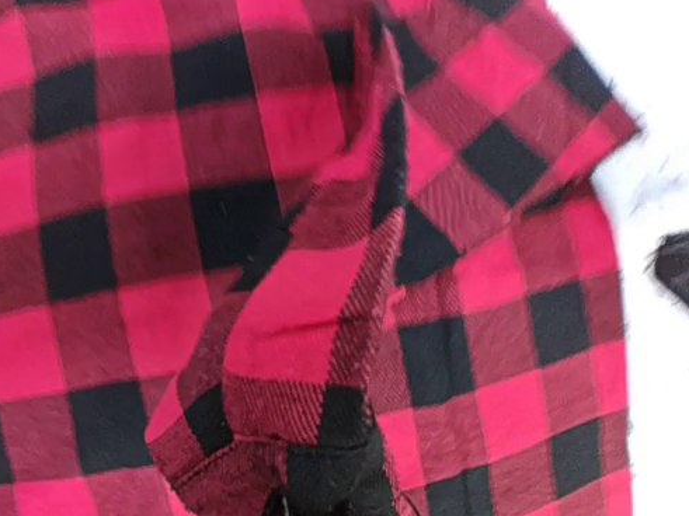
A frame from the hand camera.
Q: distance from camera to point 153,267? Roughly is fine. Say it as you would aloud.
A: eight inches
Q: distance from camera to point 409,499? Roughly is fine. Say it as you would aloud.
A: eight inches
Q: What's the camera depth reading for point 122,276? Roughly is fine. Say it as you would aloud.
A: eight inches
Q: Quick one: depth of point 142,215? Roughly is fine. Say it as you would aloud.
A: eight inches
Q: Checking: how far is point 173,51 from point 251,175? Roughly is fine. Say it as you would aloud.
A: three inches
